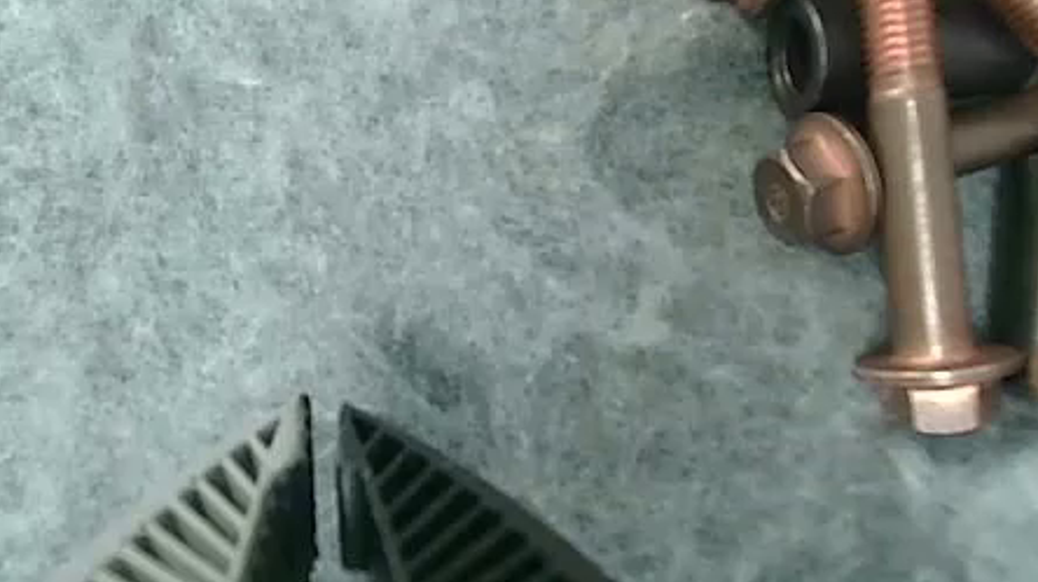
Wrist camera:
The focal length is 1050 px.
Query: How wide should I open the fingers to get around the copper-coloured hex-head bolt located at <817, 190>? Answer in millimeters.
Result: About 16 millimetres
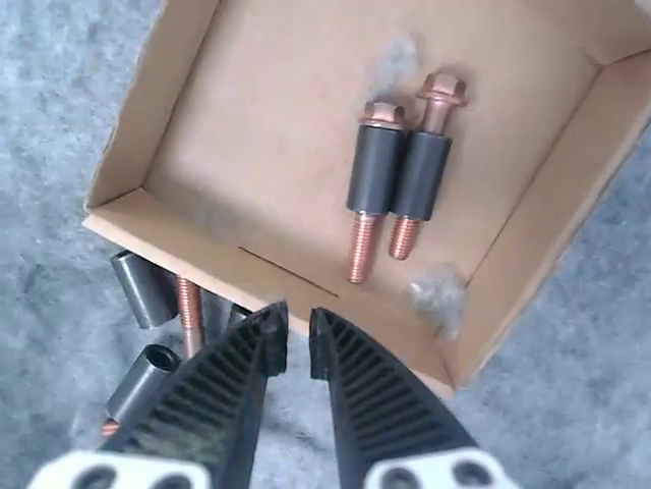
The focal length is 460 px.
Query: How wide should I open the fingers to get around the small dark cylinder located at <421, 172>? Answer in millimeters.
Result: About 17 millimetres
